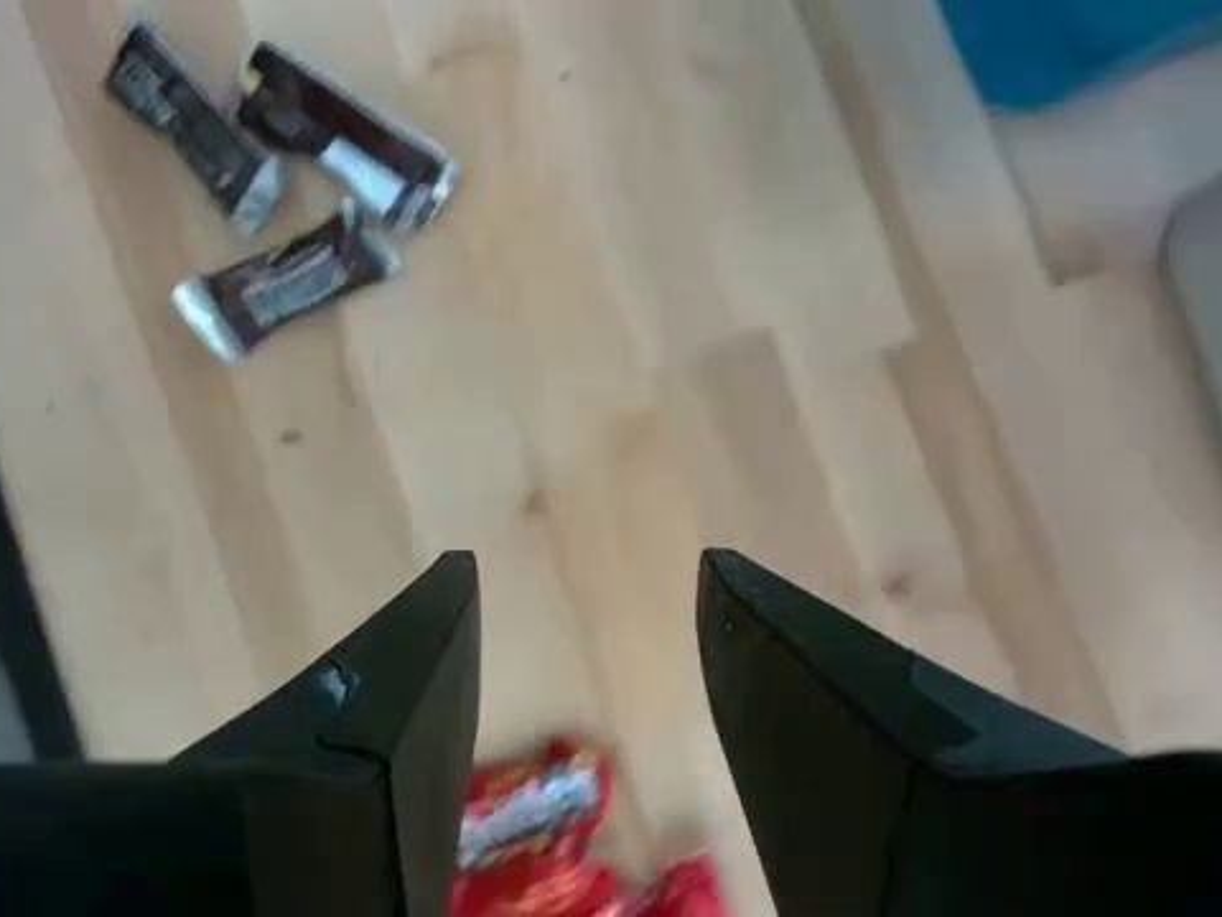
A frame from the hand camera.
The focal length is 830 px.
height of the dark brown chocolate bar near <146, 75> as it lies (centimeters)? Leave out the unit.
1.8
